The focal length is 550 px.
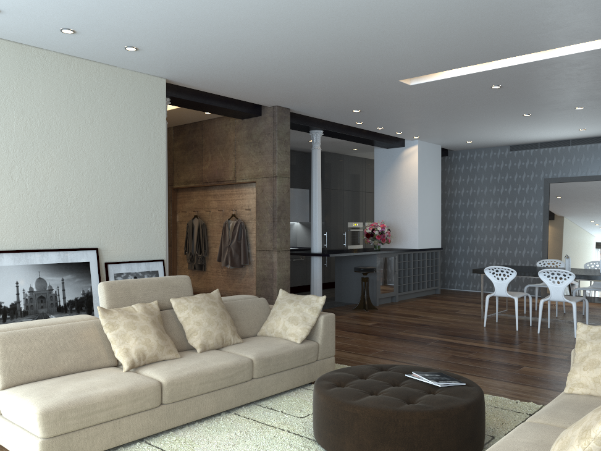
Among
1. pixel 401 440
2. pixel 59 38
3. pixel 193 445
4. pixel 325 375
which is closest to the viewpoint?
pixel 401 440

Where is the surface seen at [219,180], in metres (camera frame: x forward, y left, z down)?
(8.21, 1.21, -0.68)

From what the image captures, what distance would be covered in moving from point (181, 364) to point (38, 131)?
2720 millimetres

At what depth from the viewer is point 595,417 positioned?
1822 millimetres

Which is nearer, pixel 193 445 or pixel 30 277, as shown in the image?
pixel 193 445

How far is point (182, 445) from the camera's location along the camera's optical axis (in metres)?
3.31

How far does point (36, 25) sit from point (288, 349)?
3.35 meters

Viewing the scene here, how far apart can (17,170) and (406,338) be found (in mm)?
4558

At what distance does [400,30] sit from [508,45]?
43.8 inches

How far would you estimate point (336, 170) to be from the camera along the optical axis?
39.9 ft

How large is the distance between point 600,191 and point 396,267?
3.94 m

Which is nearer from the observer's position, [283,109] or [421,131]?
[283,109]

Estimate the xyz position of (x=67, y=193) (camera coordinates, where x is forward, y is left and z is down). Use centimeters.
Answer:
(525, 224, -30)

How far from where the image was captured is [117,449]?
3241 millimetres

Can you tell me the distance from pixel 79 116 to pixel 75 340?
2.58m

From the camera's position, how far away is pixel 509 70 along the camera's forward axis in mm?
5799

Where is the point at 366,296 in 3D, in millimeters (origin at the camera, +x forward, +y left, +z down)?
(8892, -1073, 1158)

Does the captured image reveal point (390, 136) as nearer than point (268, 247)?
No

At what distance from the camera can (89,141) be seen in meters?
5.42

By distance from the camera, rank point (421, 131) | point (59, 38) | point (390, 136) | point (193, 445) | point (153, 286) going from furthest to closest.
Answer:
point (390, 136)
point (421, 131)
point (59, 38)
point (153, 286)
point (193, 445)

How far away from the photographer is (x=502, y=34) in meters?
4.71

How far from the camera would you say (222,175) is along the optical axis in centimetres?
817

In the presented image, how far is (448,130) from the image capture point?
9366 mm
